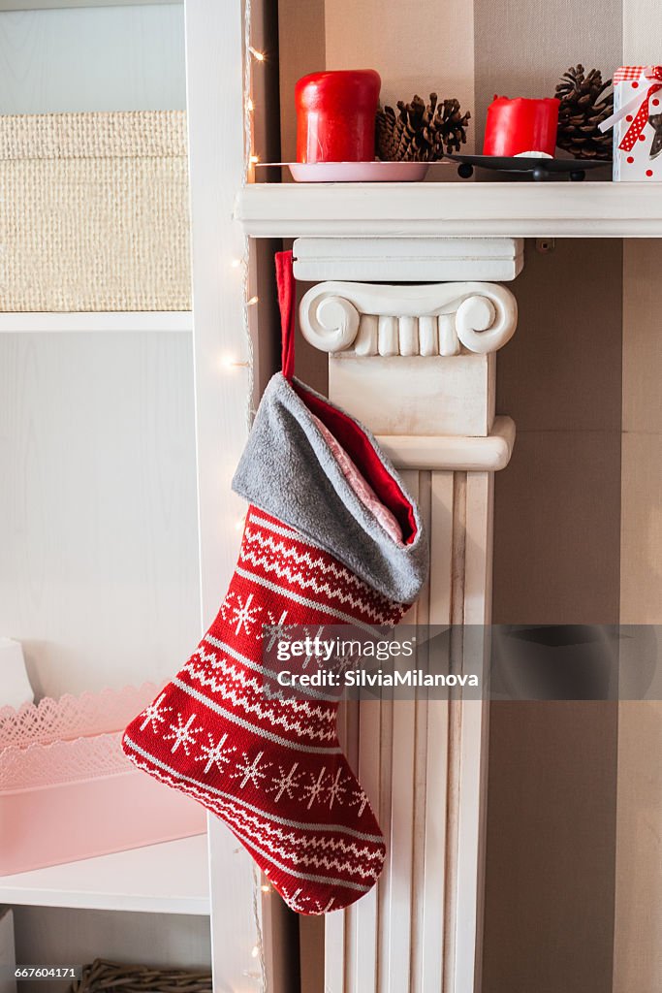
- What is the longest dimension of the gray fur stocking cuff in cm? Roughly is fine. Use a full sentence.
- The overall length of the gray fur stocking cuff works out to 20 cm.
- ok so the white ceramic plate or the black metal tray seen at 529,166, which is the big one
Use a full sentence.
- By real-world size, the winner out of the white ceramic plate and the black metal tray seen at 529,166 is the black metal tray.
- How far does the camera sit from the red knitted christmas stocking in cm? Roughly is fine. Use a full sentence.
- The depth of the red knitted christmas stocking is 108 cm.
- How long is the red hanging loop at its longest point in cm? Roughly is fine. Use a full sentence.
- At its longest, the red hanging loop measures roughly 10 cm.
- Determine the physical width of the small red candle seen at 336,115. [cm] Roughly is fine. Use a full sentence.
- Width-wise, the small red candle seen at 336,115 comes in at 7 cm.
